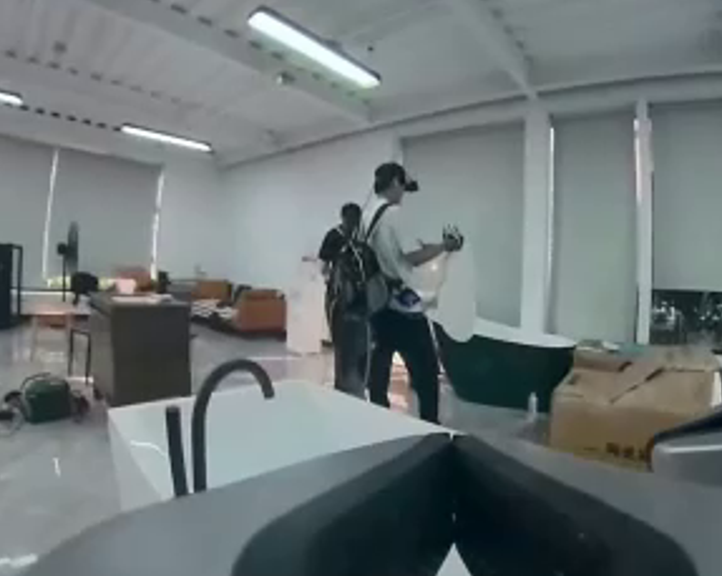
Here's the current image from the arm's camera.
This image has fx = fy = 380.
Q: The point at (491,308) or the bathtub at (290,416), farther from camera?
A: Of the point at (491,308) and the bathtub at (290,416), the one with the larger depth is the point at (491,308).
Q: Is the point at (106,104) further away from the camera than the point at (544,111)? (yes/no)
A: Yes.
Q: How far are the point at (194,16) and the bathtub at (290,416) from each other, in feet?
A: As the crow flies, the point at (194,16) to the bathtub at (290,416) is 10.3 feet.
Q: How far back from the lens is the point at (516,335), in feet?
A: Relative to the camera, the point at (516,335) sits at a depth of 9.7 feet.
Q: Check if the point at (159,101) is closer to camera than the point at (194,16). (yes/no)
A: No.
Q: Is it more than 20 feet from the camera to the point at (522,217)? (yes/no)
A: No.
